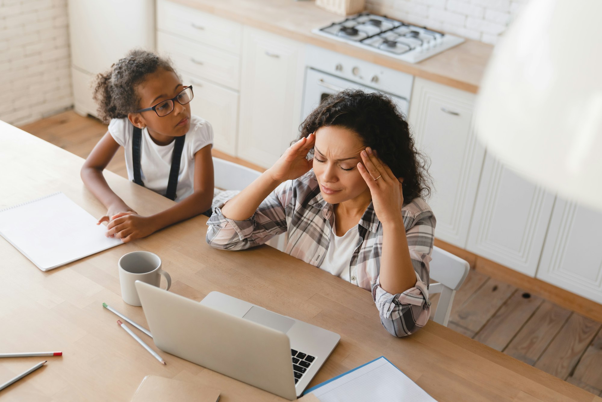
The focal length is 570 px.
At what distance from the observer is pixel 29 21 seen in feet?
11.9

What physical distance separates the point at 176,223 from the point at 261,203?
26cm

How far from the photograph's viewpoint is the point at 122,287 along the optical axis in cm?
130

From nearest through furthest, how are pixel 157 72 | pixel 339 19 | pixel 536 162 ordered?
1. pixel 536 162
2. pixel 157 72
3. pixel 339 19

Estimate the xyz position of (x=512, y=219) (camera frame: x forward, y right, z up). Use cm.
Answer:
(260, 97, -8)

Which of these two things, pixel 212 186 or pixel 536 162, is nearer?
pixel 536 162

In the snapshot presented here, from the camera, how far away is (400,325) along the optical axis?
4.05ft

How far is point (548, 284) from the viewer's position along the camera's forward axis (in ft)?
8.77

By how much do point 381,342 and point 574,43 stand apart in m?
1.00

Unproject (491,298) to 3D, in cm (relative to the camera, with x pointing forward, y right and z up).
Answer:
(267, 90, -46)

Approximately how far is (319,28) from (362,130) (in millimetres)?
1722

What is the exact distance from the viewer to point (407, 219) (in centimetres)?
142

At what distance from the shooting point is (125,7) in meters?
3.46

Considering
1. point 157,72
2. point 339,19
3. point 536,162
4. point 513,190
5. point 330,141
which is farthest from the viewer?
point 339,19

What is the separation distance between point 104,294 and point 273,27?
201cm

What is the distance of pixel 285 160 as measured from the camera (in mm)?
1480

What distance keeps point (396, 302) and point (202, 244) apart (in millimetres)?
573

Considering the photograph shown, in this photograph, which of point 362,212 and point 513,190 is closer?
point 362,212

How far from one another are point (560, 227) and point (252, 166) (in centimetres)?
178

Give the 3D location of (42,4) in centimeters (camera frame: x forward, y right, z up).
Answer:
(366, -167, 127)

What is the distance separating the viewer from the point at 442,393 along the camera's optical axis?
3.69 ft

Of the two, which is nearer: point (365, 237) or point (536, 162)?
point (536, 162)

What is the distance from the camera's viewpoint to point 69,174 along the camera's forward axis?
1.81 m
